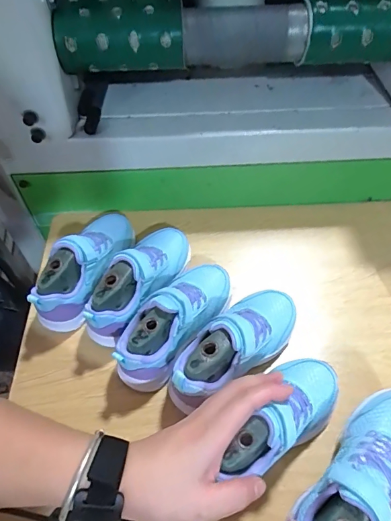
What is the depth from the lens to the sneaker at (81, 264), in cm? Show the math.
Edge pixels: (116, 212), (43, 325)
Real size parallel to the image plane ≈ 16.4 cm
Size in the image = √((116 − 43)² + (325 − 212)²) = 135 px
Focal length ≈ 380 px
Depth = focal length × real size ÷ size in the image = 380 × 16.4 ÷ 135 = 46.2 cm
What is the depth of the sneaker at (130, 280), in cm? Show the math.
Edge pixels: (181, 231), (88, 334)
Real size parallel to the image plane ≈ 16.7 cm
Size in the image = √((181 − 88)² + (334 − 231)²) = 139 px
Depth = focal length × real size ÷ size in the image = 380 × 16.7 ÷ 139 = 45.7 cm
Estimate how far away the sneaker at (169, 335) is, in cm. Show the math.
Edge pixels: (216, 264), (123, 382)
Real size parallel to the image plane ≈ 16.9 cm
Size in the image = √((216 − 123)² + (382 − 264)²) = 150 px
Depth = focal length × real size ÷ size in the image = 380 × 16.9 ÷ 150 = 42.8 cm
